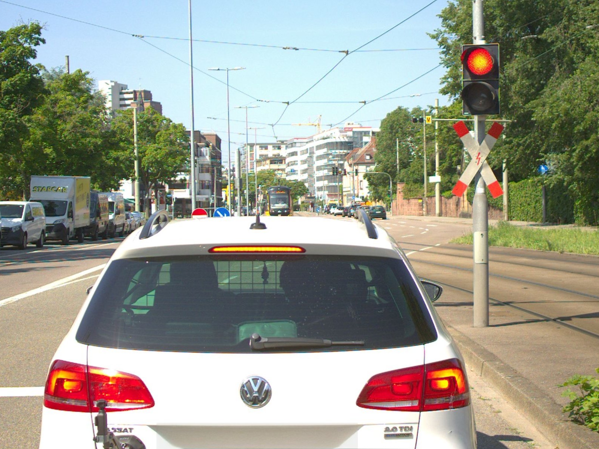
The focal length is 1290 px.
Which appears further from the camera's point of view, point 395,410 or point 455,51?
point 455,51

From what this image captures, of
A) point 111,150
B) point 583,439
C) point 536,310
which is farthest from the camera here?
point 111,150

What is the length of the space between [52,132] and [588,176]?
27.0 m

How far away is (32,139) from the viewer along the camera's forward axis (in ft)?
182

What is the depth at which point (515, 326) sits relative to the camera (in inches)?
554

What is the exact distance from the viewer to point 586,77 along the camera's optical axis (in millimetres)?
52732

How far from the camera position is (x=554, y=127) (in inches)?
2564

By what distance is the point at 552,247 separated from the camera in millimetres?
34365

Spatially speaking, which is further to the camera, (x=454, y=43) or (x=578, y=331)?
(x=454, y=43)

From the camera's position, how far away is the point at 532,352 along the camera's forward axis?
11600 mm

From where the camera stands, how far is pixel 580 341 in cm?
1252

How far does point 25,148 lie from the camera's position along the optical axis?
6322 centimetres

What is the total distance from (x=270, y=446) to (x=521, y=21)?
2122 inches

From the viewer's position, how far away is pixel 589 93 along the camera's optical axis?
5246 centimetres

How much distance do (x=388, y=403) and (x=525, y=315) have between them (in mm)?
11309

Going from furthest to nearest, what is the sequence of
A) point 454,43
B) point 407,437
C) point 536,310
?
point 454,43
point 536,310
point 407,437

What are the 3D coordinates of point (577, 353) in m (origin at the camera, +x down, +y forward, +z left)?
(1.15, 11.48, -2.48)

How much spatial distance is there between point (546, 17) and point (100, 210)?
2328cm

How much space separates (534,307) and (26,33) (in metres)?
43.4

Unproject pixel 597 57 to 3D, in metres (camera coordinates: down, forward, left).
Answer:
(-7.28, 56.29, -13.05)

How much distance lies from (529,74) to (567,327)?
151 feet

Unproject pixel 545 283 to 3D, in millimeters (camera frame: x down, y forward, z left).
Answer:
(983, 21616, -4127)
